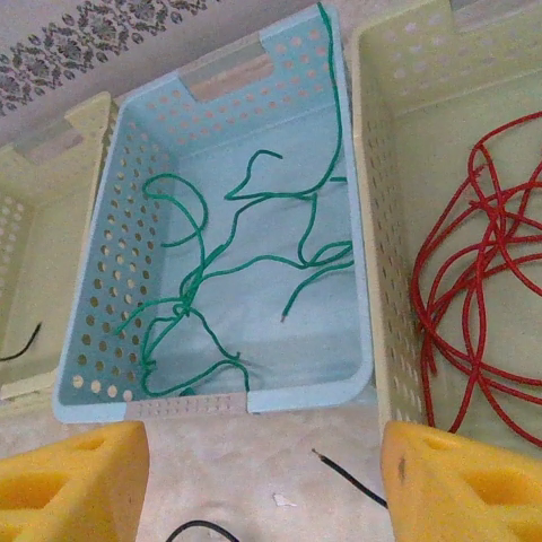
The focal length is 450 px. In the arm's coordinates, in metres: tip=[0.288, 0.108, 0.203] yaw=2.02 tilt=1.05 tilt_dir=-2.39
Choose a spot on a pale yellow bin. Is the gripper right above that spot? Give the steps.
Pale yellow bin: pixel (440, 78)
Where the gripper would land: (427, 495)
Error right in the picture ≈ 0.067 m
Error up in the picture ≈ 0.275 m
Picture right, in the arm's axes = (cos(yaw), sin(yaw)) = (cos(2.02), sin(2.02)) = (-0.434, 0.901)
Picture up, in the arm's axes = (-sin(yaw), cos(yaw)) = (-0.901, -0.434)
Move = error right * picture right + error up * picture up = 0.067 * (-0.434, 0.901) + 0.275 * (-0.901, -0.434) = (-0.277, -0.059) m
Target = tip + move = (0.288, 0.108) + (-0.277, -0.059) = (0.011, 0.049) m
Distance to move = sqrt((-0.277)^2 + (-0.059)^2) = 0.283 m
Lined up (within 0.02 m)? 0.283 >= 0.02, so no
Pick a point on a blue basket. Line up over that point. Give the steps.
Blue basket: pixel (192, 124)
Where the gripper would land: (427, 495)
Error right in the picture ≈ -0.148 m
Error up in the picture ≈ 0.321 m
Picture right, in the arm's axes = (cos(yaw), sin(yaw)) = (cos(2.02), sin(2.02)) = (-0.434, 0.901)
Picture up, in the arm's axes = (-sin(yaw), cos(yaw)) = (-0.901, -0.434)
Move = error right * picture right + error up * picture up = -0.148 * (-0.434, 0.901) + 0.321 * (-0.901, -0.434) = (-0.225, -0.273) m
Target = tip + move = (0.288, 0.108) + (-0.225, -0.273) = (0.063, -0.165) m
Distance to move = sqrt((-0.225)^2 + (-0.273)^2) = 0.354 m
Lined up to begin with (within 0.02 m)? 0.354 >= 0.02, so no
